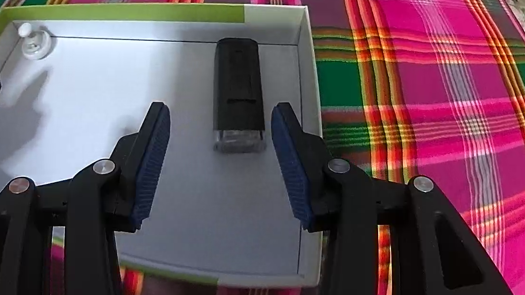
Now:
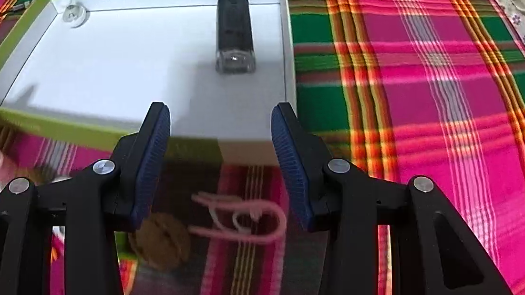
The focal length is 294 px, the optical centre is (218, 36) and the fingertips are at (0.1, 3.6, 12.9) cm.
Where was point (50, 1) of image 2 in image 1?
[11, 21]
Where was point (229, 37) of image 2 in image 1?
[233, 110]
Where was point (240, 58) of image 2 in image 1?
[246, 139]
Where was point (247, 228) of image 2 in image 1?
out of view
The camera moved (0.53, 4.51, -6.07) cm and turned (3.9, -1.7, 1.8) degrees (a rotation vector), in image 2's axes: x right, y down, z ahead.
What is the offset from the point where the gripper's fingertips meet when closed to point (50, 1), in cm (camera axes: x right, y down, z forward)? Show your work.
Same point in image 1: (11, 21)
Lens distortion: too large to triangulate
Depth ≈ 27.5 cm
Right of the camera ≈ -17.9 cm
Down from the camera ≈ -3.8 cm
From the fingertips = (right, down, depth) - fingertips = (-17.9, -3.8, 27.5) - (0.1, 3.6, 12.9) = (-18.0, -7.4, 14.6) cm
Would the fingertips close on that exact spot? no
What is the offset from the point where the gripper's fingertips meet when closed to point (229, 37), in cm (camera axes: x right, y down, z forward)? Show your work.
Same point in image 1: (233, 110)
Lens distortion: small
Without the rotation = (233, 110) rotated by (-3.9, 1.7, -1.8) degrees = (245, 131)
Shift in y = 131 - 37 = 94 px
Pixels from centre = 131 - 36 = 95 px
Depth = (focal length × move down - pixels from centre × move ahead) / shift = (294 × 4.51 - 95 × (-6.07)) / 94 = (1325.94 - (-576.65)) / 94 = 1902.59 / 94 = 20.2 cm
Right of the camera = (x - centre x) × depth / focal length = (229 - 218) × 20.2 / 294 = 0.8 cm
Down from the camera = (y - centre y) × depth / focal length = (37 - 36) × 20.2 / 294 = 0.1 cm
From the fingertips = (right, down, depth) - fingertips = (0.8, 0.1, 20.2) - (0.1, 3.6, 12.9) = (0.7, -3.5, 7.3) cm
Would the fingertips close on that exact spot? no
